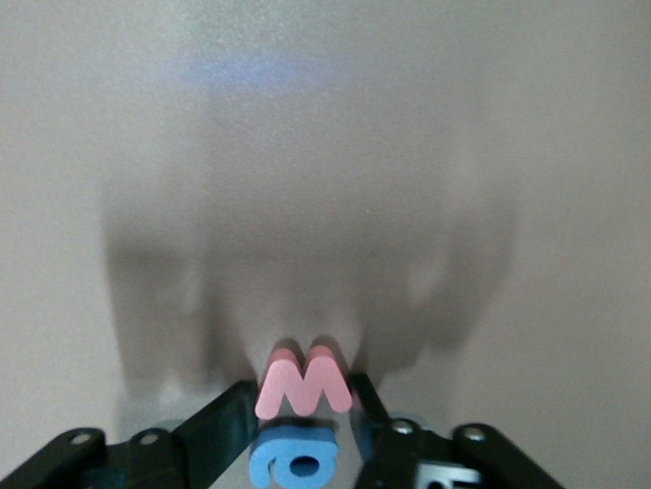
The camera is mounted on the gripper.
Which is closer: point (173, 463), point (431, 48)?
point (173, 463)
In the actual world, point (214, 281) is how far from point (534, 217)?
approx. 0.118 meters
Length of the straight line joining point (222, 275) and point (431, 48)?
approx. 0.102 meters
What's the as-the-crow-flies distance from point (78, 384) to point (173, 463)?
approx. 0.071 meters
